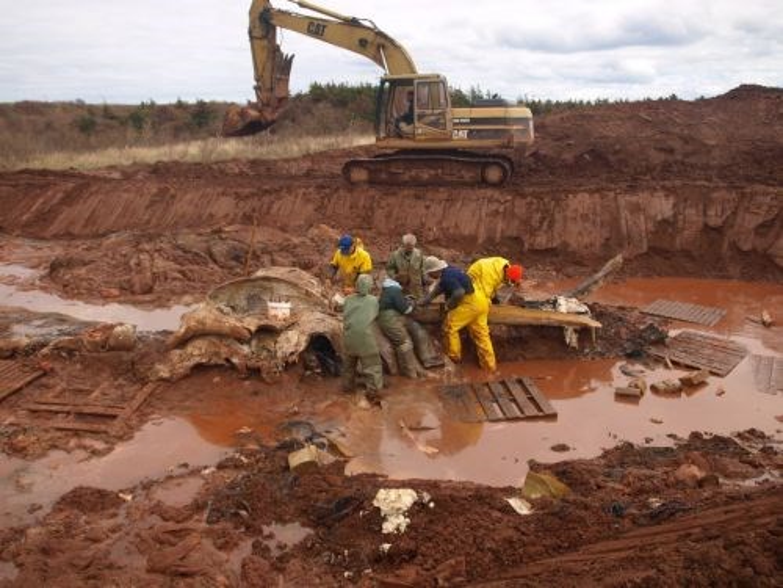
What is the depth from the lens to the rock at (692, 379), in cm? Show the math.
Edges: (679, 379), (709, 375)
Actual size across the line of sight ~ 37.3 cm
Size in the image = sqrt((709 - 679)**2 + (379 - 375)**2) = 30 px
Focal length ~ 690 px
Distance from the camera = focal length * actual size / size in the image = 690 * 37.3 / 30 = 857.9 cm
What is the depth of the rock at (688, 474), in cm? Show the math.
Edges: (674, 474), (706, 474)
Actual size across the line of sight ~ 27.6 cm
Size in the image = 706 - 674 = 32 px
Distance from the camera = focal length * actual size / size in the image = 690 * 27.6 / 32 = 595.1 cm
